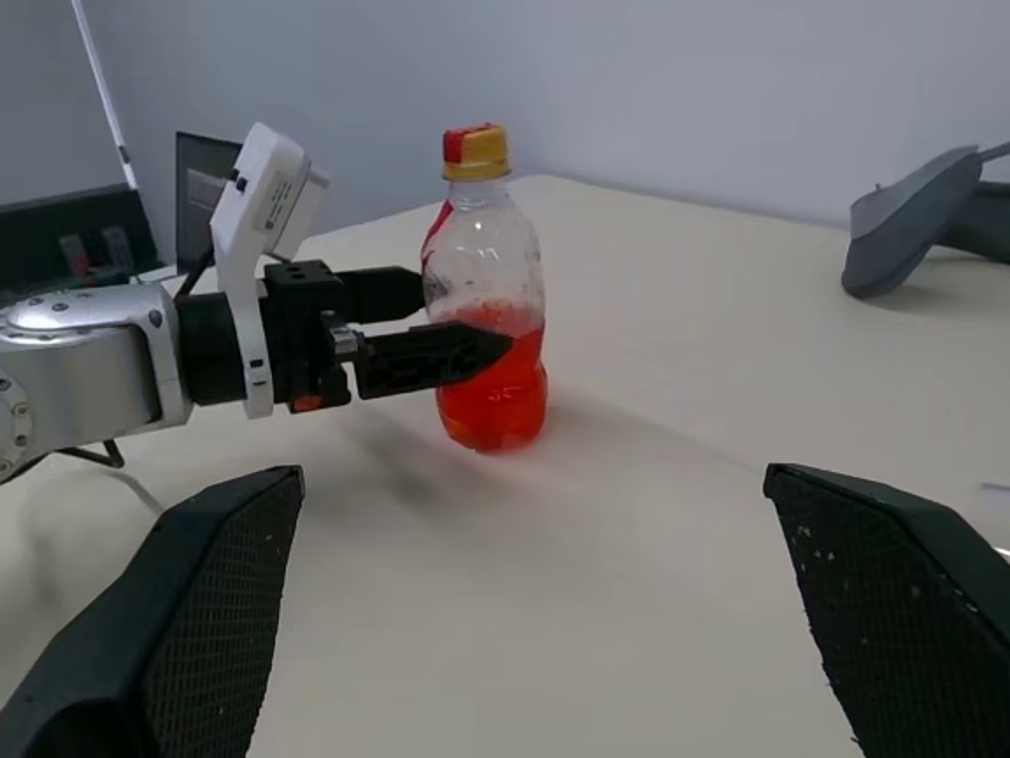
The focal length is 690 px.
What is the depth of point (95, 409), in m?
0.27
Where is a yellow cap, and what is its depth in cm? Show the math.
Position in the image: (477, 157)
Edge pixels: (444, 151), (507, 151)
Size in the image = 507 - 444 = 63 px
True size ≈ 2.7 cm
Depth = focal length · true size / size in the image = 690 · 2.7 / 63 = 29.6 cm
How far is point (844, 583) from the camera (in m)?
0.08
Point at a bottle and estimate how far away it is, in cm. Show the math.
Position in the image: (481, 255)
Edge pixels: (468, 128), (500, 449)
Size in the image = √((500 - 468)² + (449 - 128)²) = 323 px
True size ≈ 16.1 cm
Depth = focal length · true size / size in the image = 690 · 16.1 / 323 = 34.4 cm
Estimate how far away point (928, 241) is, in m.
0.46
